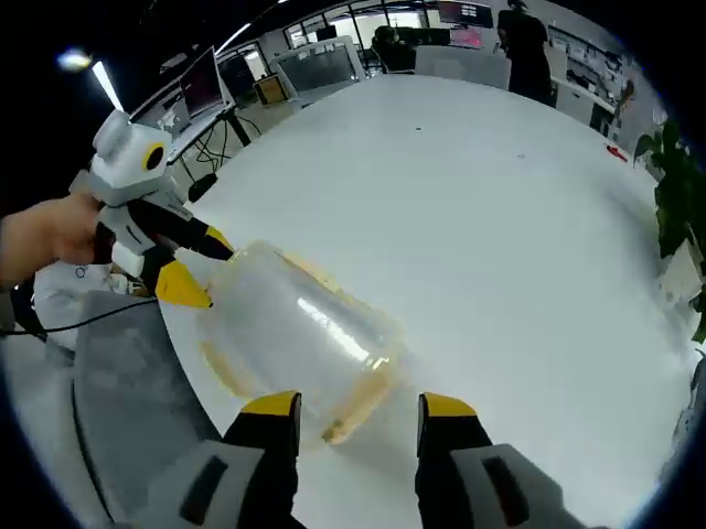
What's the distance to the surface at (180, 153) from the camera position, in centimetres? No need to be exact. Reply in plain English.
The estimated depth of the surface at (180, 153) from the camera is 45 centimetres.
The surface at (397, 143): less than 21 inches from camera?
yes
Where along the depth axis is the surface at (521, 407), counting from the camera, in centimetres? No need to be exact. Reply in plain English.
The distance from the camera to the surface at (521, 407) is 14 centimetres.
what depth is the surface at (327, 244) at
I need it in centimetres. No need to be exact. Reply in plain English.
Along the camera's viewing axis, the surface at (327, 244) is 28 centimetres out.
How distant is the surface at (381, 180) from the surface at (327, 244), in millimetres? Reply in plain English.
The estimated distance from the surface at (381, 180) to the surface at (327, 244) is 131 millimetres.
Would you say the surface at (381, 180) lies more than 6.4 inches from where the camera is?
yes
